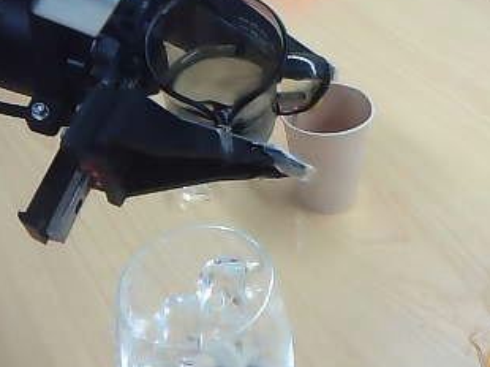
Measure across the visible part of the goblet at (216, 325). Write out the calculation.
Real size: about 7.2 cm
Edges: (116, 352), (283, 308)
Size in the image = sqrt((283 - 116)^2 + (352 - 308)^2) = 173 px
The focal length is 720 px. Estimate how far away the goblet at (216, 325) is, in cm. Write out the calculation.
Depth = focal length * real size / size in the image = 720 * 7.2 / 173 = 30.0 cm
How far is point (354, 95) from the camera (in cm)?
58.9
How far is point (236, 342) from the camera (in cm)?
31.0
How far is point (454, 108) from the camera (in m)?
0.724
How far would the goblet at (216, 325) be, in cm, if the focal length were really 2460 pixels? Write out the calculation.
Depth = focal length * real size / size in the image = 2460 * 7.2 / 173 = 102.4 cm
